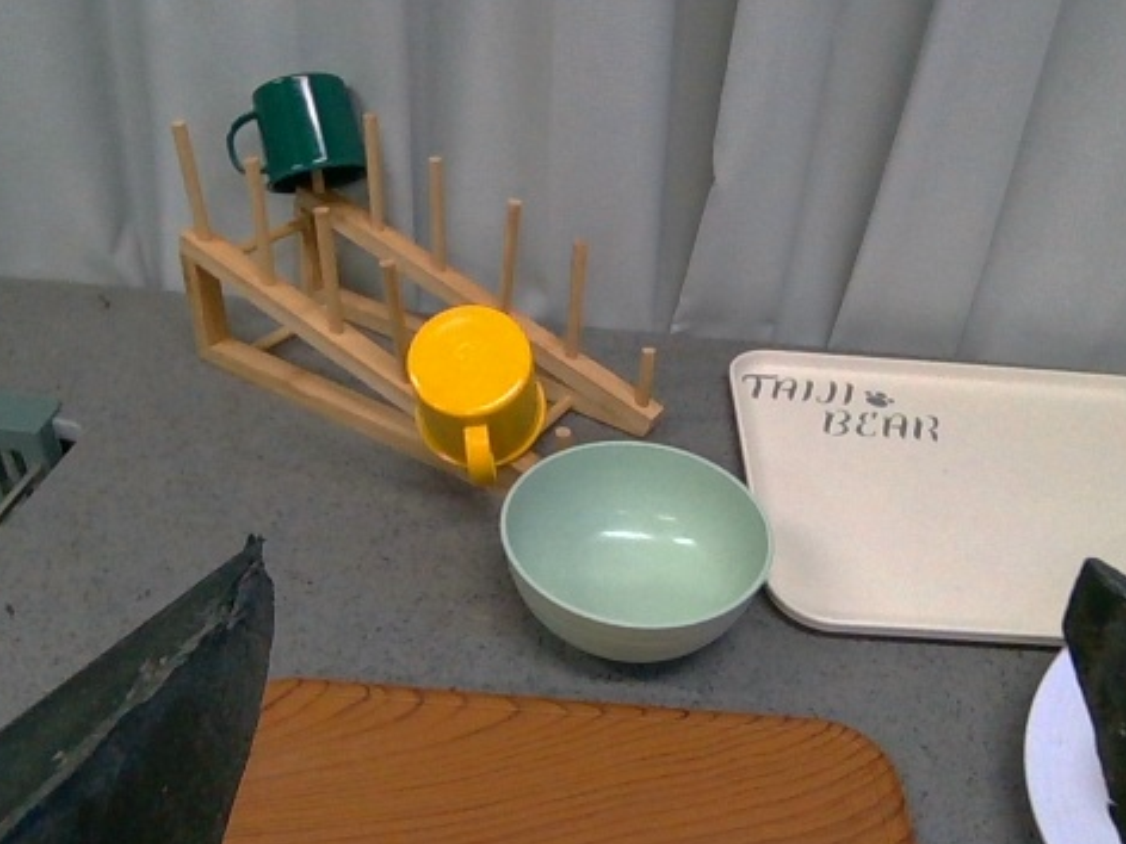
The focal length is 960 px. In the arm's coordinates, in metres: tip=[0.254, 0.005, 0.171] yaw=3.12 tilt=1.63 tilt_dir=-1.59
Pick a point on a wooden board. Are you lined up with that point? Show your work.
Wooden board: pixel (418, 828)
Spot straight below the gripper: below the image
Offset right in the image ~ -0.065 m
Offset up in the image ~ 0.184 m
Image right, in the arm's axes = (cos(yaw), sin(yaw)) = (cos(3.12), sin(3.12)) = (-1.000, 0.022)
Image up, in the arm's axes = (-sin(yaw), cos(yaw)) = (-0.022, -1.000)
Move = offset right * image right + offset up * image up = -0.065 * (-1.000, 0.022) + 0.184 * (-0.022, -1.000) = (0.061, -0.185) m
Target = tip + move = (0.254, 0.005) + (0.061, -0.185) = (0.315, -0.180) m
Distance to move = sqrt(0.061**2 + (-0.185)**2) = 0.195 m
Lined up (within 0.02 m)? 0.195 >= 0.02, so no
